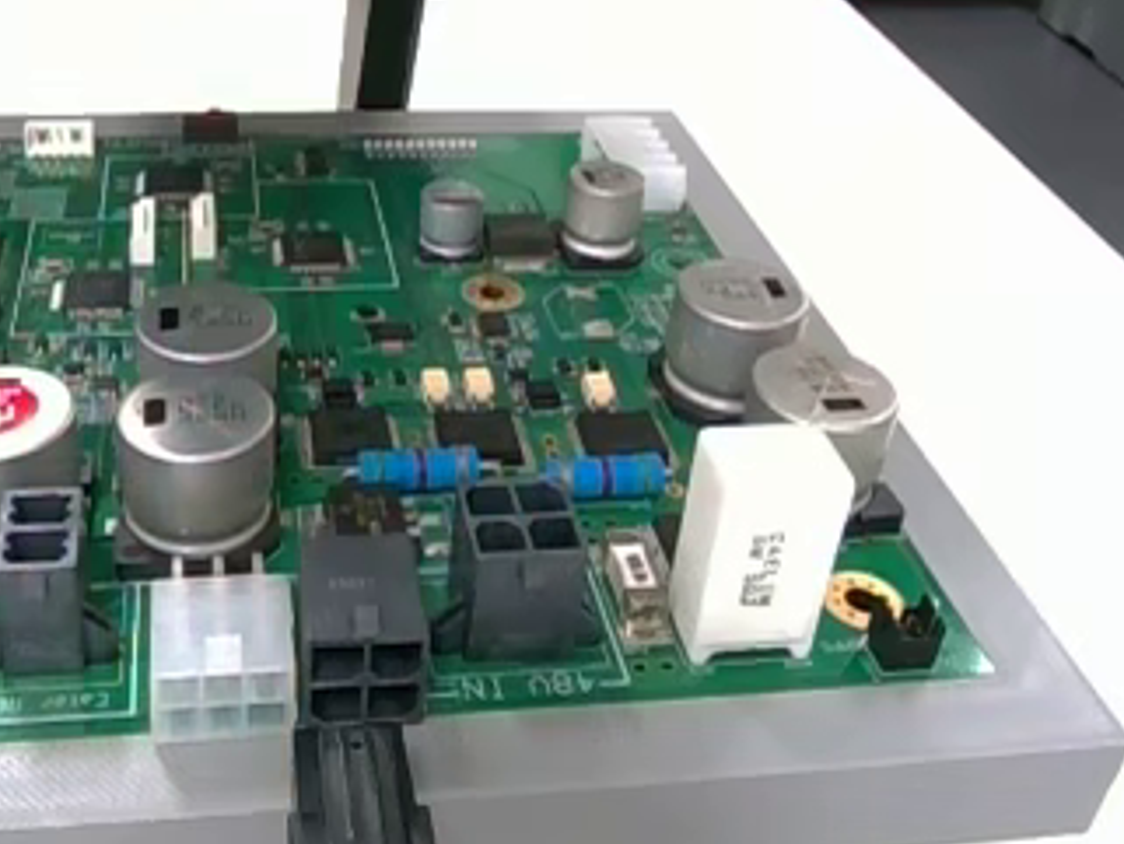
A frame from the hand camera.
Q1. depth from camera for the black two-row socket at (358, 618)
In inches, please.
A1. 5.4 in

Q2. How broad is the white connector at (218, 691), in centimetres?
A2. 1.4 cm

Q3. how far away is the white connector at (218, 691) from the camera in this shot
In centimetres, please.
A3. 13.6 cm

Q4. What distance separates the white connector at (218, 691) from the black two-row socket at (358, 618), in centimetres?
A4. 1.6 cm

